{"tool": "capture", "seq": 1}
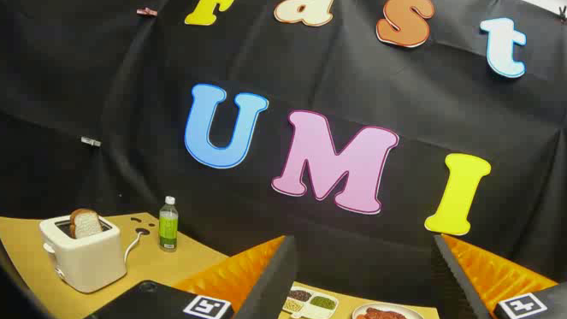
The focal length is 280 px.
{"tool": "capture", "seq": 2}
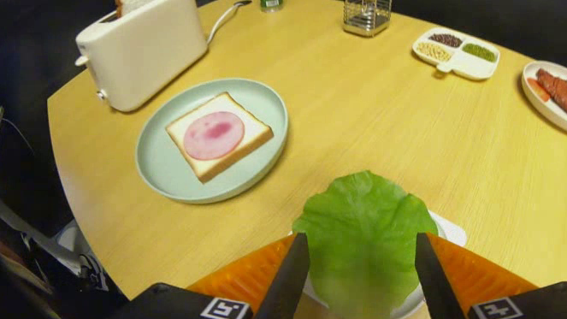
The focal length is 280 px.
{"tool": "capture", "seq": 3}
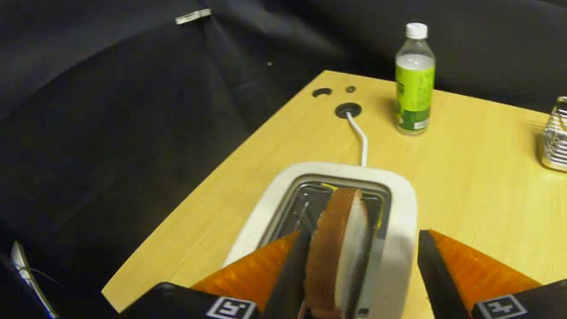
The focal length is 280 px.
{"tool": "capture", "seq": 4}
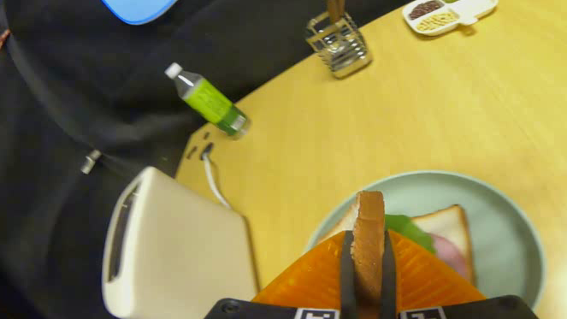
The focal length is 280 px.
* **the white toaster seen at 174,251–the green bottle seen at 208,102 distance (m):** 0.368
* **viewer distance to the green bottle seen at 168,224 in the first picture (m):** 0.837
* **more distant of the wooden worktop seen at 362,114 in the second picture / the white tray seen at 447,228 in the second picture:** wooden worktop
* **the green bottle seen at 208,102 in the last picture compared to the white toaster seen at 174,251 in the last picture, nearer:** white toaster
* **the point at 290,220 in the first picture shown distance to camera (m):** 0.899
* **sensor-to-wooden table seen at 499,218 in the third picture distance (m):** 0.292
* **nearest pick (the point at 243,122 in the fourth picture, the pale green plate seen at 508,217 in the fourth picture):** pale green plate seen at 508,217 in the fourth picture
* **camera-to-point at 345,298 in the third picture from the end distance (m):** 0.160
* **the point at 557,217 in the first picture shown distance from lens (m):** 0.581
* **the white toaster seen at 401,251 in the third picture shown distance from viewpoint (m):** 0.155
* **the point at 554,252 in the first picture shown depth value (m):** 0.563
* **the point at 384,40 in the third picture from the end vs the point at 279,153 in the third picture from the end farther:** point at 384,40 in the third picture from the end
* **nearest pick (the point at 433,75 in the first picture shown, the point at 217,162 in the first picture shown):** point at 433,75 in the first picture shown
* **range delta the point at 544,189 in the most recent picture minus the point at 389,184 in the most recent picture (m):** -0.092
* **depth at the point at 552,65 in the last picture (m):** 0.188
